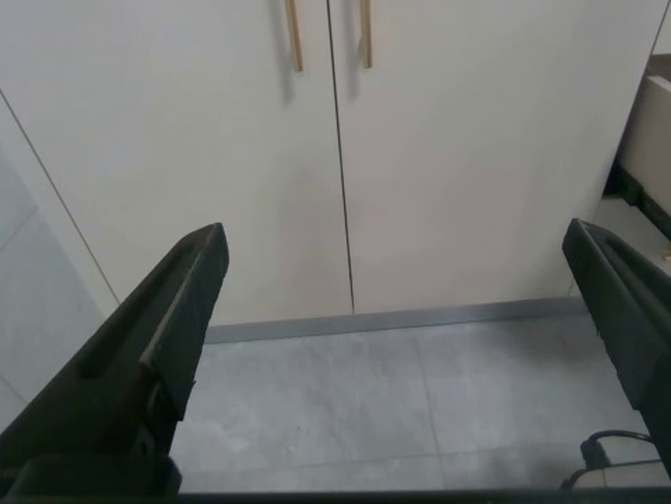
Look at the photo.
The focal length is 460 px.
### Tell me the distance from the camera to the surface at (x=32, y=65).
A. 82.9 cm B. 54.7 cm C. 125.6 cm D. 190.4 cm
B

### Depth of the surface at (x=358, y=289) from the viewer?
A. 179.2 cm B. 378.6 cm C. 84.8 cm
C

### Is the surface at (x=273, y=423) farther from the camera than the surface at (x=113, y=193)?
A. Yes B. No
A

